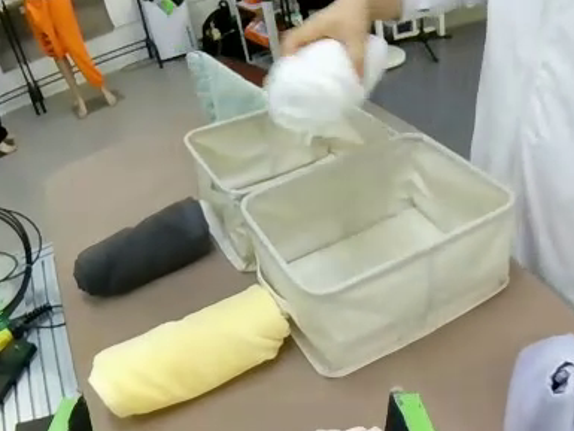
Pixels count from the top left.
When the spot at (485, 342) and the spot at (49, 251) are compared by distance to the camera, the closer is the spot at (485, 342).
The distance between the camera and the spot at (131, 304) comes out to 75.0 cm.
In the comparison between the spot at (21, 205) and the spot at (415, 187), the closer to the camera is the spot at (415, 187).
